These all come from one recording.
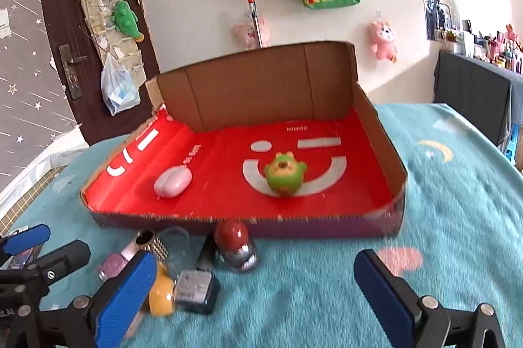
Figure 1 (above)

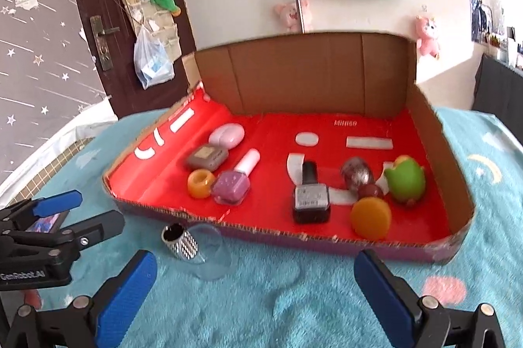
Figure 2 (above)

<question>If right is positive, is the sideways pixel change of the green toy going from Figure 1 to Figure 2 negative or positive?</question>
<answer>positive</answer>
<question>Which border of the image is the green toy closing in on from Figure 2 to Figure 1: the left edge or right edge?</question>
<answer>left edge</answer>
